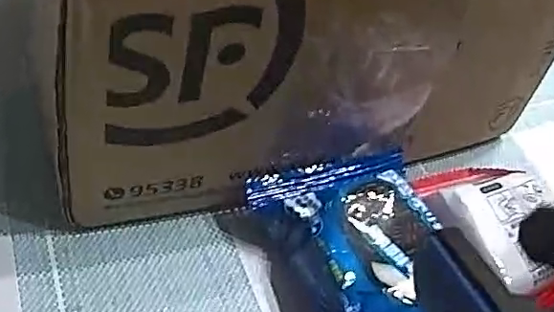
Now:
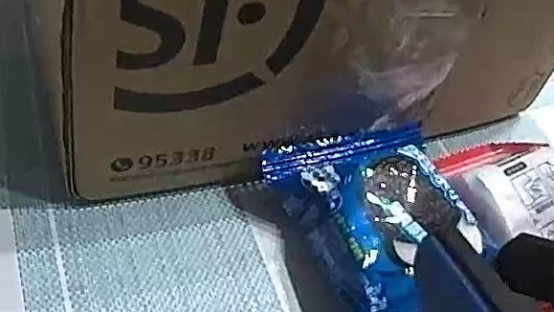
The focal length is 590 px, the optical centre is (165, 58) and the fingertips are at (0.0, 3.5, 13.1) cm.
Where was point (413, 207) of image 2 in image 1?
[391, 229]
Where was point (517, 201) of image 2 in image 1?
[493, 218]
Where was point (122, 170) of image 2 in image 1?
[115, 199]
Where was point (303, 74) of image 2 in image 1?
[284, 107]
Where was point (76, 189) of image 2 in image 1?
[72, 216]
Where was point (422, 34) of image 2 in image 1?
[398, 67]
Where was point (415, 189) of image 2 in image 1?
[393, 212]
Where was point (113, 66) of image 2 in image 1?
[103, 104]
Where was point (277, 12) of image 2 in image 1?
[256, 53]
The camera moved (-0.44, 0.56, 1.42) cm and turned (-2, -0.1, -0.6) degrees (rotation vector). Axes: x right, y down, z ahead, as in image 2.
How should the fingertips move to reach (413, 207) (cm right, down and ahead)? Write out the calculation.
In image 1: (391, 229)
Lens distortion: too large to triangulate
Depth ≈ 20.5 cm
Right of the camera ≈ 9.5 cm
Down from the camera ≈ 5.7 cm
Offset = (right, down, depth) - fingertips = (9.5, 5.7, 20.5) - (0.0, 3.5, 13.1) = (9.5, 2.2, 7.4) cm
Between the fingers? no
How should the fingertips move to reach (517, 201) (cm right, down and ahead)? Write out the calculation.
In image 1: (493, 218)
Lens distortion: too large to triangulate
Depth ≈ 20.1 cm
Right of the camera ≈ 14.2 cm
Down from the camera ≈ 5.8 cm
Offset = (right, down, depth) - fingertips = (14.2, 5.8, 20.1) - (0.0, 3.5, 13.1) = (14.2, 2.3, 7.0) cm
Between the fingers? no
